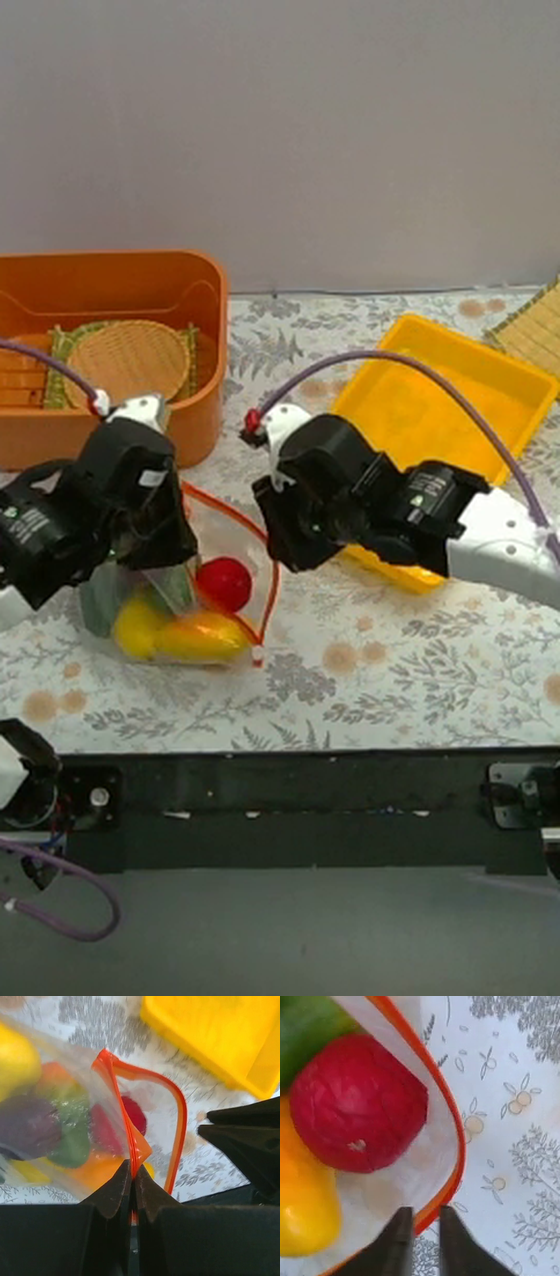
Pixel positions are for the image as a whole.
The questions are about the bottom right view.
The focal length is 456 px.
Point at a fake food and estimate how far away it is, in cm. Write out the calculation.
Location: (356, 1100)
Opposite edges: (311, 1062), (402, 1152)
Span in pixels = √((402 − 311)² + (1152 − 1062)²) = 128 px
True span ≈ 5.8 cm
Depth = focal length × true span / span in pixels = 456 × 5.8 / 128 = 20.7 cm
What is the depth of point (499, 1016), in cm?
29.5
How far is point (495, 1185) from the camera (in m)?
0.307
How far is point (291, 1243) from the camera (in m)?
0.226
